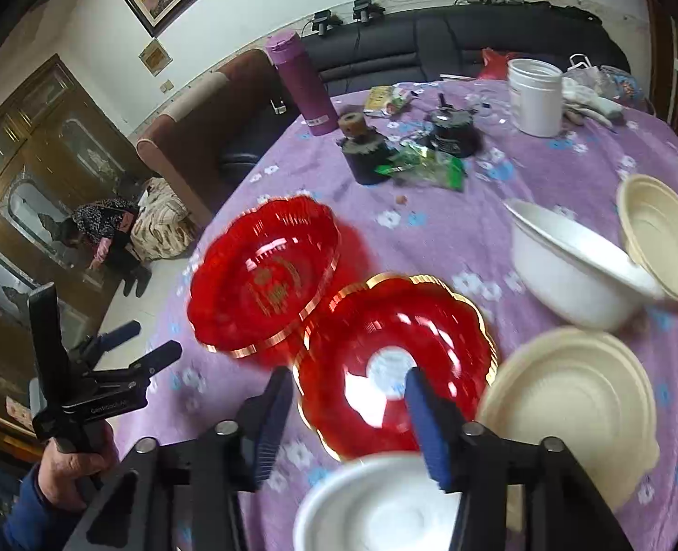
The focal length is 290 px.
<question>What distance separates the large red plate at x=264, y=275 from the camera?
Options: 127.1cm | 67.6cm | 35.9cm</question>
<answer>35.9cm</answer>
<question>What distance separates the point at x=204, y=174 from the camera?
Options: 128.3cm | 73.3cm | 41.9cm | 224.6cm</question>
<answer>128.3cm</answer>
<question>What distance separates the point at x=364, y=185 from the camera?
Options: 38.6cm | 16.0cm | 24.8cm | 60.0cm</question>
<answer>38.6cm</answer>
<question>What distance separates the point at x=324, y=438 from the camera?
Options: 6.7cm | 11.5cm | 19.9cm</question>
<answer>19.9cm</answer>
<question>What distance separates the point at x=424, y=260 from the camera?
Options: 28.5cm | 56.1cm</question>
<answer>28.5cm</answer>
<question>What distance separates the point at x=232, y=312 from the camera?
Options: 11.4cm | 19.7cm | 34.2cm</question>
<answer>34.2cm</answer>
